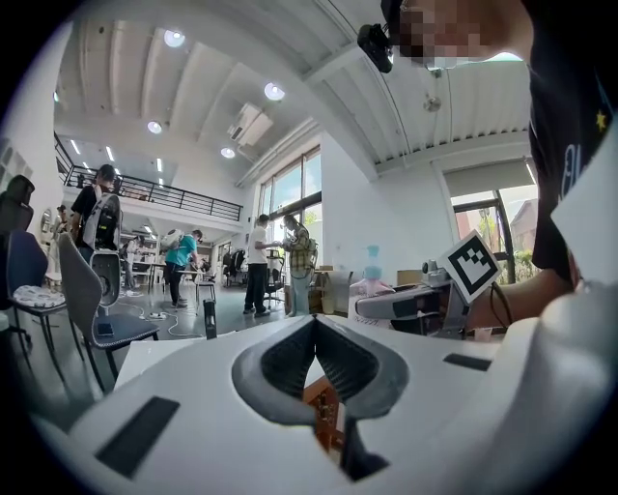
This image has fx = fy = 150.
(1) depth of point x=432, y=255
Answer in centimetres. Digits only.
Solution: 173
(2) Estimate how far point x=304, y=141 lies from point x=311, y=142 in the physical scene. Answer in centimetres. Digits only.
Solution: 21
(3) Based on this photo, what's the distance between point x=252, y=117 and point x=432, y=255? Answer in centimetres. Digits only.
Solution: 541
